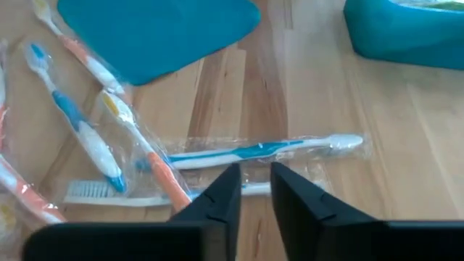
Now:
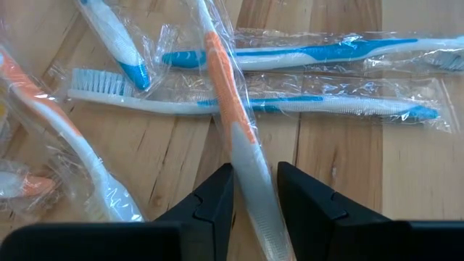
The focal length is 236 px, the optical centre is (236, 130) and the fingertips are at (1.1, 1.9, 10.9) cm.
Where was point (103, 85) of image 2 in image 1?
[92, 192]
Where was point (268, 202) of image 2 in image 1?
out of view
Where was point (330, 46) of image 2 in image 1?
[250, 148]
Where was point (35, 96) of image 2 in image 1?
[41, 208]
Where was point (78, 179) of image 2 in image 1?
out of view
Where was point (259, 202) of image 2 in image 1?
out of view
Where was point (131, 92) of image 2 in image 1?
[113, 194]
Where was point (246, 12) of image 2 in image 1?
[195, 121]
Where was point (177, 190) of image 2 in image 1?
out of view
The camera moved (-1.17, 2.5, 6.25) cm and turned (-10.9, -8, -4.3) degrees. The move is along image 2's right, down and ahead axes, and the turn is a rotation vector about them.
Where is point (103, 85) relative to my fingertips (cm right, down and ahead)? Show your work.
Match in image 1: (92, 192)
Lens distortion: small
With the camera's turn undone = (92, 192) rotated by (10.9, 8, 4.3) degrees = (135, 134)
Disparity in y = 134 - 85 = 49 px
Pixels from centre = 134 - 130 = 4 px
Depth = (focal length * move down - pixels from centre * move ahead) / disparity = (236 * 2.5 - 4 * 6.25) / 49 = (590 - 25) / 49 = 565 / 49 = 11.5 cm
Right of the camera = (x - centre x) * depth / focal length = (103 - 236) * 11.5 / 236 = -6.5 cm
Down from the camera = (y - centre y) * depth / focal length = (85 - 130) * 11.5 / 236 = -2.2 cm
From the fingertips = (right, down, depth) - fingertips = (-6.5, -2.2, 11.5) - (1.1, 1.9, 10.9) = (-7.6, -4.1, 0.6) cm
Is that point where the fingertips would close? no
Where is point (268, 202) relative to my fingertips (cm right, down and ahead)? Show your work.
Match in image 1: out of view, so can't triangulate
Depth by eye ~ 9.9 cm
Right of the camera = (x - centre x) * depth / focal length = (268 - 236) * 9.9 / 236 = 1.3 cm
Down from the camera = (y - centre y) * depth / focal length = (202 - 130) * 9.9 / 236 = 3.0 cm
From the fingertips = (right, down, depth) - fingertips = (1.3, 3.0, 9.9) - (1.1, 1.9, 10.9) = (0.2, 1.1, -1.0) cm
Is that point where the fingertips would close? yes
